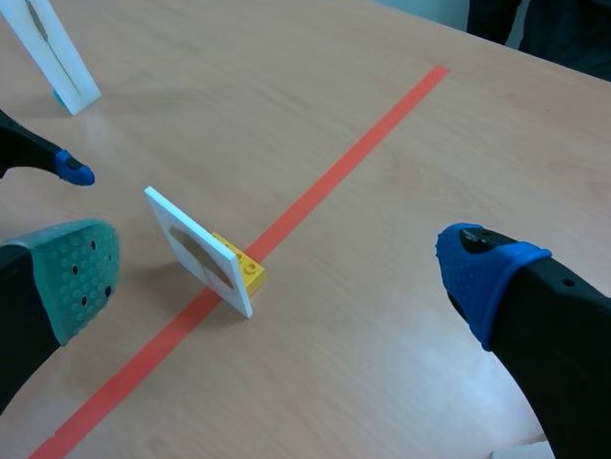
The spot at pixel [298, 194] appears at a camera distance of 40.8 centimetres.
From the viewpoint of this photo, the spot at pixel [246, 240] is 37.9 centimetres away.
In this photo, of the spot at pixel [397, 265] and the spot at pixel [4, 88], the one closer to the camera is the spot at pixel [397, 265].
Comparing how far the spot at pixel [332, 242] and the spot at pixel [67, 246] are from the camera, the nearer is the spot at pixel [67, 246].
